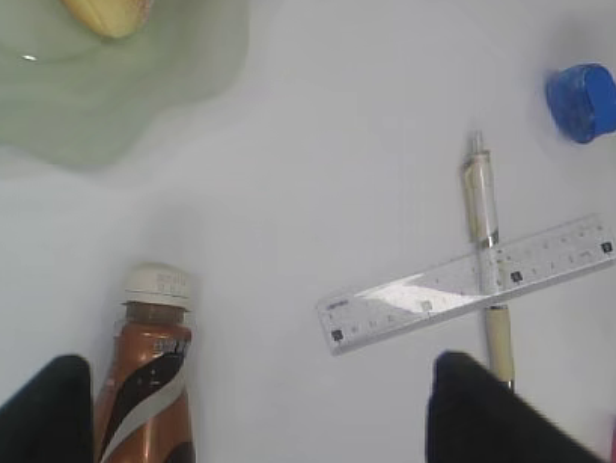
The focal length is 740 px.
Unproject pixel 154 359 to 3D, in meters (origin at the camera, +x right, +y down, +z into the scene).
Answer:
(-0.071, 0.059, 0.339)

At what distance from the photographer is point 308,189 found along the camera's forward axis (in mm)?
399

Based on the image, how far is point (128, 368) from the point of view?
33.7cm

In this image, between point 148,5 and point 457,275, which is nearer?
point 148,5

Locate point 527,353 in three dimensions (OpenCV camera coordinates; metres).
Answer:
(0.119, 0.066, 0.419)

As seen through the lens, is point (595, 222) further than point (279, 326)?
Yes

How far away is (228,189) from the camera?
15.38 inches

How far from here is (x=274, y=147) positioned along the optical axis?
396 millimetres

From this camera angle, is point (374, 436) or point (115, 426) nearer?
point (115, 426)

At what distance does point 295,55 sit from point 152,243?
128 mm

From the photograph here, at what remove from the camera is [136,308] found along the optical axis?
34.5cm

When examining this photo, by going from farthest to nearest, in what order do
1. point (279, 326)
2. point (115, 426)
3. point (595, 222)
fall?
point (595, 222)
point (279, 326)
point (115, 426)

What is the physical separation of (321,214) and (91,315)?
13.2 centimetres

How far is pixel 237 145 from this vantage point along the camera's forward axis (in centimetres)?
39.2

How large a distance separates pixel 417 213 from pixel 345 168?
47 mm

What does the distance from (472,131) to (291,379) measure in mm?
167

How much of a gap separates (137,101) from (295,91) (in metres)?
0.085

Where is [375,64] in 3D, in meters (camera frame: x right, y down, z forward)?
(0.037, -0.092, 0.408)

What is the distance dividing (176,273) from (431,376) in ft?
0.496

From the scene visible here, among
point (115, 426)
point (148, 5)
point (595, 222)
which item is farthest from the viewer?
point (595, 222)

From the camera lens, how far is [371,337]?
40.2 cm

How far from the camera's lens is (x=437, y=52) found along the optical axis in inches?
16.35

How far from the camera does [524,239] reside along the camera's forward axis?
416 mm
